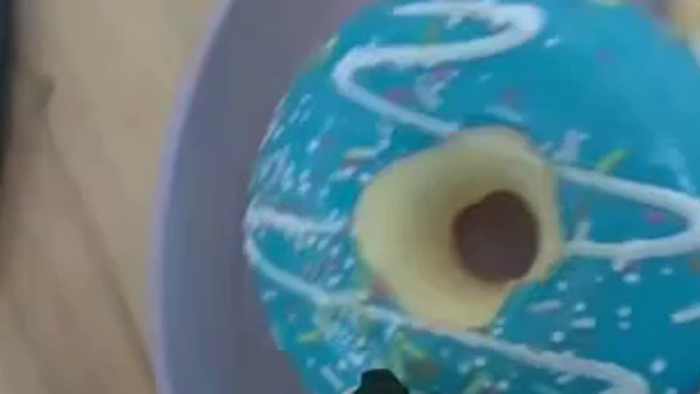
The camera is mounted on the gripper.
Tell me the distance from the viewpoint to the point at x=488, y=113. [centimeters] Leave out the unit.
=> 10.5
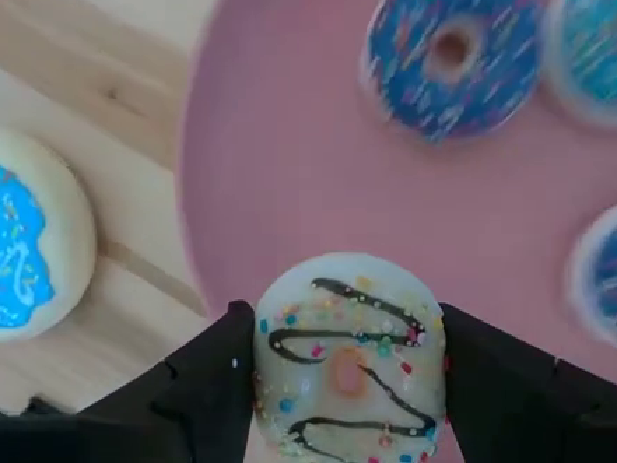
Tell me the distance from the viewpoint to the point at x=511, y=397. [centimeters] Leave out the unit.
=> 7.2
